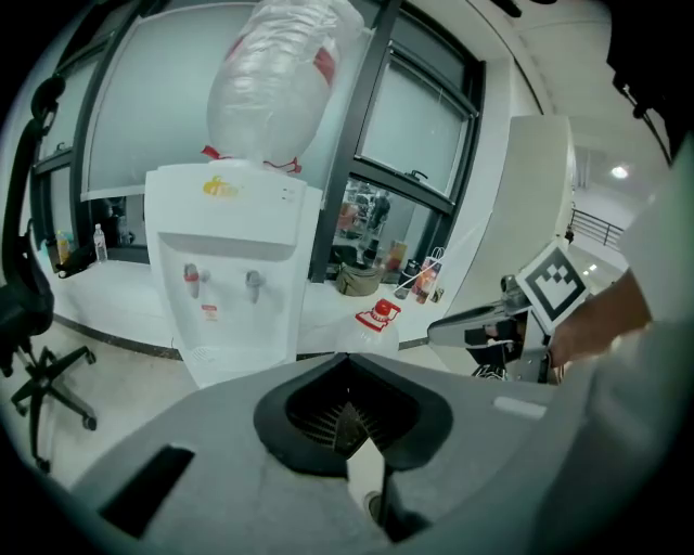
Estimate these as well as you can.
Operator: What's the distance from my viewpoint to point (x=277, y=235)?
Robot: about 24.3 centimetres
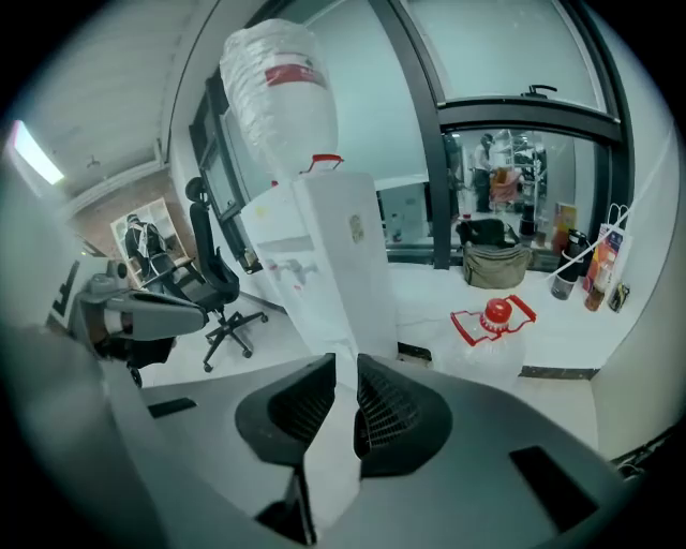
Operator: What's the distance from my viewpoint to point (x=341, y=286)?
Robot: about 34.3 centimetres
